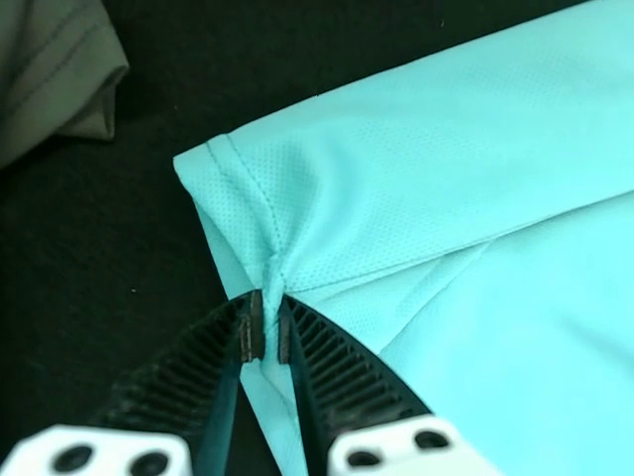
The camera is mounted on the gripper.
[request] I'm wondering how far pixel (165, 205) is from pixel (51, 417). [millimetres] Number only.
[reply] 101
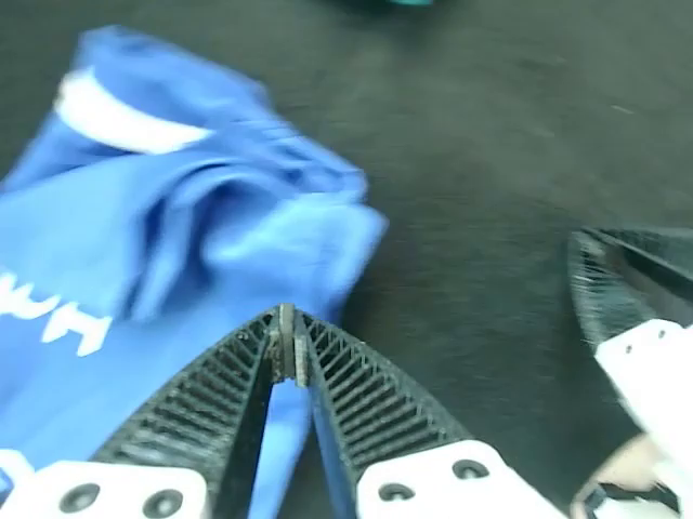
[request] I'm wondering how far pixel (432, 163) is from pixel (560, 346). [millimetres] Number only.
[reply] 97
